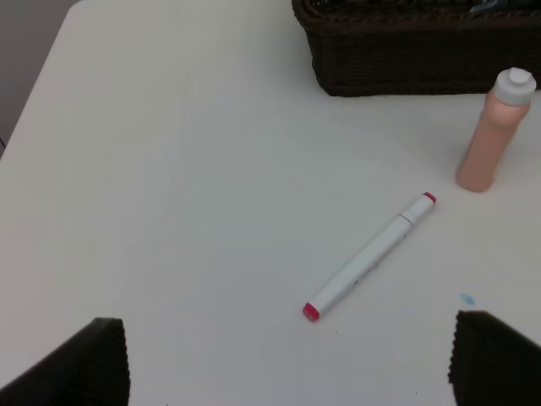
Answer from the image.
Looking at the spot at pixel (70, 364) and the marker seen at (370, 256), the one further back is the marker seen at (370, 256).
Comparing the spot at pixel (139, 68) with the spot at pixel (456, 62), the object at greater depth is the spot at pixel (139, 68).
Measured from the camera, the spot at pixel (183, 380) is 13.5 in away.
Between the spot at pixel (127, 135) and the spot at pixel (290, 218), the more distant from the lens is the spot at pixel (127, 135).
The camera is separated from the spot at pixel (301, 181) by 17.6 in.
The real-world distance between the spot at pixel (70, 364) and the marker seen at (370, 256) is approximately 12.1 in.
